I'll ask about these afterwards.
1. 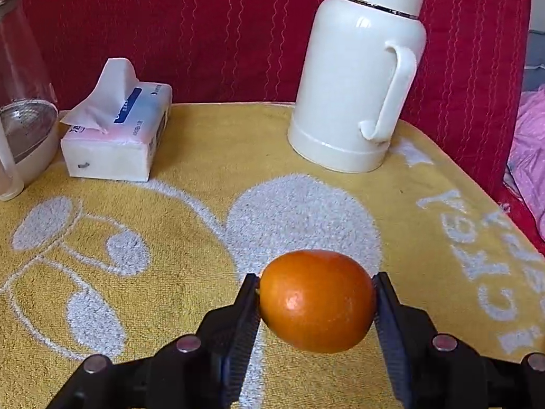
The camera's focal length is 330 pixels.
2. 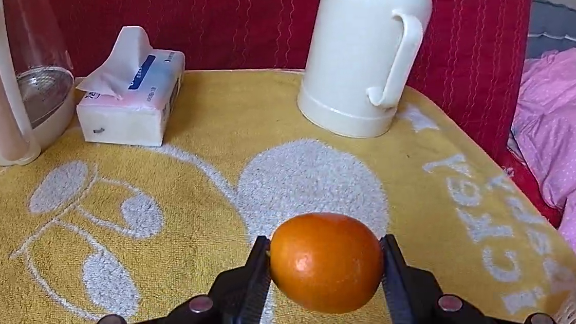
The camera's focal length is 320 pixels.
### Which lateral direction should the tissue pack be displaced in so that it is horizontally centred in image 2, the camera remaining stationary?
Right.

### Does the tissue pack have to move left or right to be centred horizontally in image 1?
Right.

